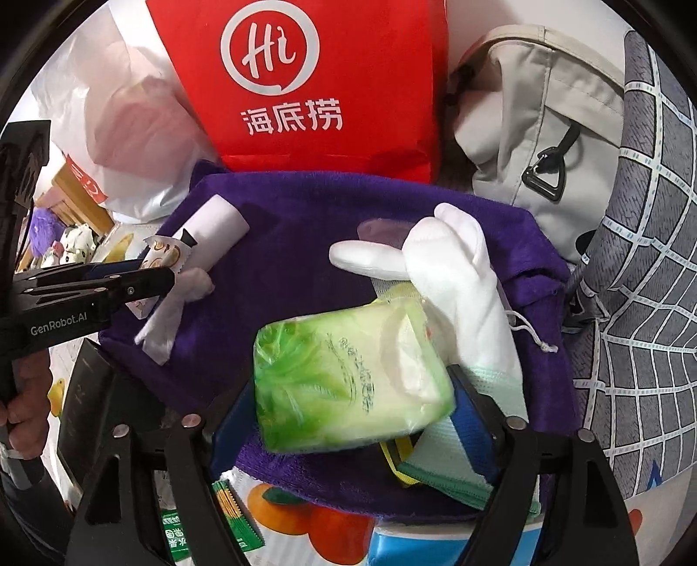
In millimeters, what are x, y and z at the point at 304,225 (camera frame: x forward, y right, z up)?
(223, -44, 61)

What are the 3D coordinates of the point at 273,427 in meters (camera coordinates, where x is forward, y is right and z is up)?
(0.084, -0.029, -0.047)

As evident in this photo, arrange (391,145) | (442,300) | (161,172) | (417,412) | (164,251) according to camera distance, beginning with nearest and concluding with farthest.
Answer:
(417,412) < (442,300) < (164,251) < (391,145) < (161,172)

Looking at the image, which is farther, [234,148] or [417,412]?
[234,148]

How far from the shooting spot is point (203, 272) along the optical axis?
0.627 feet

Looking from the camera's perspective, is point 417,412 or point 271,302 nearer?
point 417,412

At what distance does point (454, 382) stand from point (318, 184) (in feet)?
0.622

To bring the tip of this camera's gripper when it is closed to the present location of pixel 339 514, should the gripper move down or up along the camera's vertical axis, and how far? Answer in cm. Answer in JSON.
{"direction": "down", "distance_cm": 9.3}

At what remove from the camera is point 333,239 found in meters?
0.211

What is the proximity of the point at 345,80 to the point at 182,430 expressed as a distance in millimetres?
206

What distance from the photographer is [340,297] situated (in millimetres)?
186

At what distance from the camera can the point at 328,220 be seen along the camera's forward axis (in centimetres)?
22.1

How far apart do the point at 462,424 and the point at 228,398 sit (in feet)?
0.270

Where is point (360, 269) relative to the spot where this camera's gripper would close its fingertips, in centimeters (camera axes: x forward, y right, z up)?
(1.3, 0.2, 5.0)

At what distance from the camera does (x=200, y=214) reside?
0.205m

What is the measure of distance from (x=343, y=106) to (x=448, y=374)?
0.182 metres

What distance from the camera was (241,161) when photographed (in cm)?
23.6

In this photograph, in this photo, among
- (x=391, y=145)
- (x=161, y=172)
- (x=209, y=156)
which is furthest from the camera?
(x=209, y=156)

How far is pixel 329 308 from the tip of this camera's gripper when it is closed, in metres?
0.063

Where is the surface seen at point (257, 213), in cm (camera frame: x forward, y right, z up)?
(23.4, -9.3, 7.8)

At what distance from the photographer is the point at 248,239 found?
0.737 ft

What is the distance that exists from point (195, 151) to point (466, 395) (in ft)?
1.117

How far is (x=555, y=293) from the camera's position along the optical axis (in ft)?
0.442

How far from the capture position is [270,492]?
12.8cm

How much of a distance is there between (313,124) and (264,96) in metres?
0.049

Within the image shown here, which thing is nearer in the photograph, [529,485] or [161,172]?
[529,485]

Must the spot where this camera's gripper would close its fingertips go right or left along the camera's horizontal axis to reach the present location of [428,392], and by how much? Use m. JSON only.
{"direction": "right", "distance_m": 0.026}
